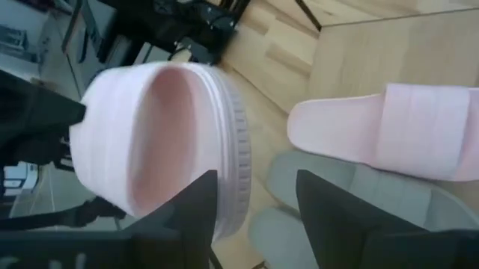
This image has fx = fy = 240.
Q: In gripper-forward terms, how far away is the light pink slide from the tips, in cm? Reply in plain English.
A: The light pink slide is 4.7 cm ahead.
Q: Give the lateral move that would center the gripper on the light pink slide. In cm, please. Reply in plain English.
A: Close to 5.8 cm to the left.
